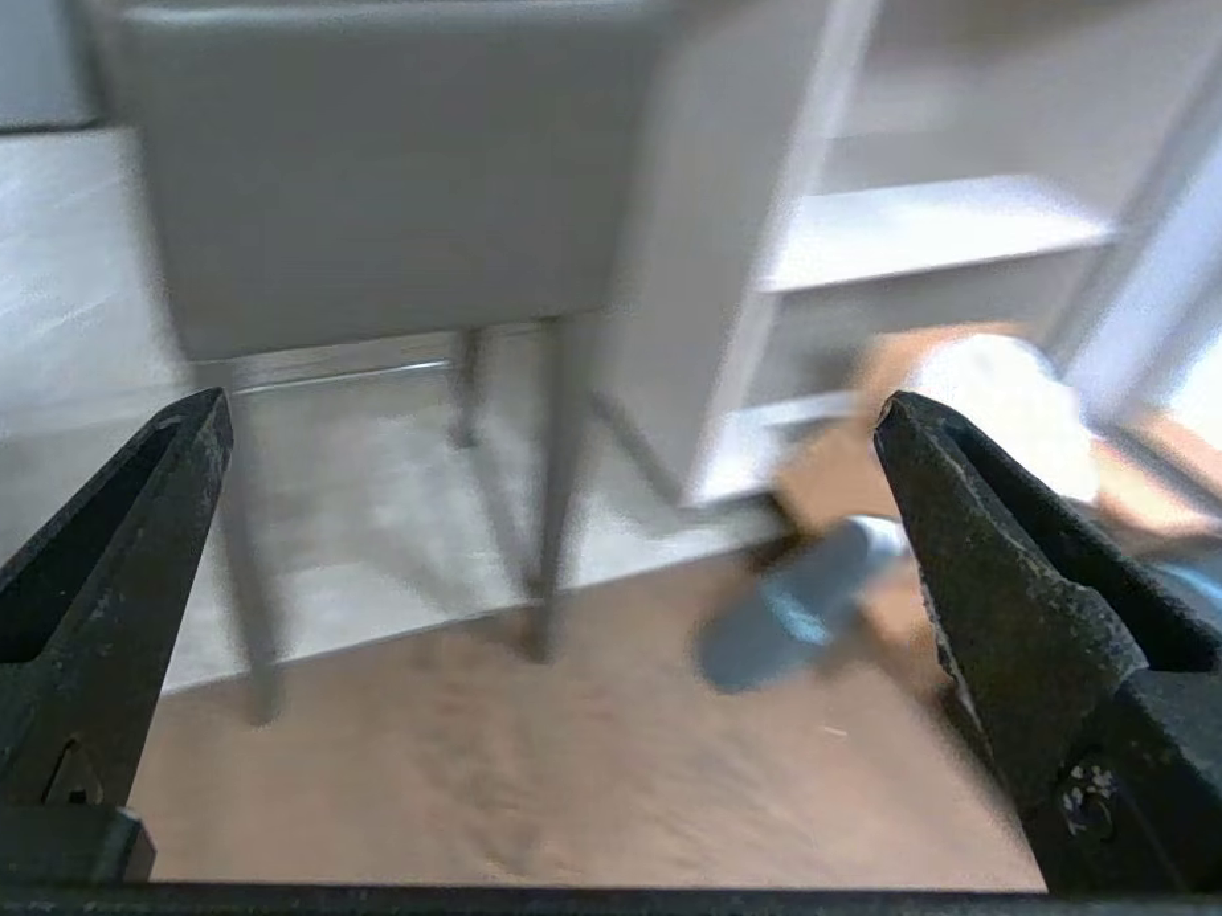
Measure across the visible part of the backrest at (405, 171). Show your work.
True size ≈ 34.4 cm
Endpoints: (145, 175), (632, 169)
Size in pixels = √((632 − 145)² + (175 − 169)²) = 487 px
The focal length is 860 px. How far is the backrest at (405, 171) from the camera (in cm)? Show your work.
Distance = focal length × true size ÷ size in pixels = 860 × 34.4 ÷ 487 = 60.7 cm
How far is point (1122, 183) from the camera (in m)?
1.090
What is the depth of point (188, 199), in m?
0.560
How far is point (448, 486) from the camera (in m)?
1.301
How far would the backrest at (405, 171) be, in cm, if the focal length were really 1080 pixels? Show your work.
Distance = focal length × true size ÷ size in pixels = 1080 × 34.4 ÷ 487 = 76.3 cm
